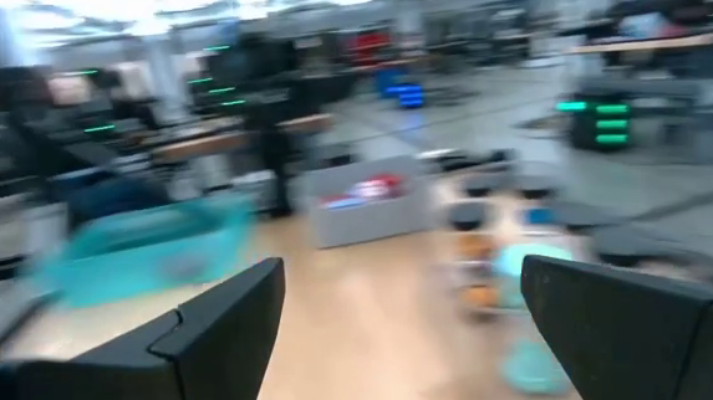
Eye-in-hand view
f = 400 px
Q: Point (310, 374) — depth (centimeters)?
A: 34.7 cm, roughly.
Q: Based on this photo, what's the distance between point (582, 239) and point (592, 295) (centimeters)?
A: Just about 23.5 cm.
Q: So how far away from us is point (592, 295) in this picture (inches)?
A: Roughly 3.0 in.
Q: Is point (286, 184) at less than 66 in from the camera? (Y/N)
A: Y
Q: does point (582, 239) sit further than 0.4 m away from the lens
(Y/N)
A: N
